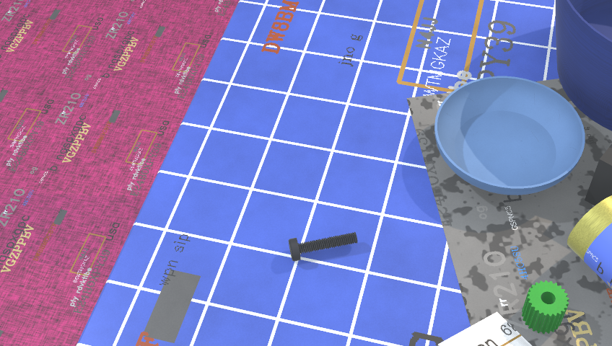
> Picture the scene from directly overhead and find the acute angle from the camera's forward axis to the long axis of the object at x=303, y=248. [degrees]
Approximately 82°
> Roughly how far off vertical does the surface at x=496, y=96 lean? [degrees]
Approximately 45°
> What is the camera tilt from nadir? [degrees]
Approximately 38°
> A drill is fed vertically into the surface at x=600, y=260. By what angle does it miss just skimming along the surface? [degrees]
Approximately 15°
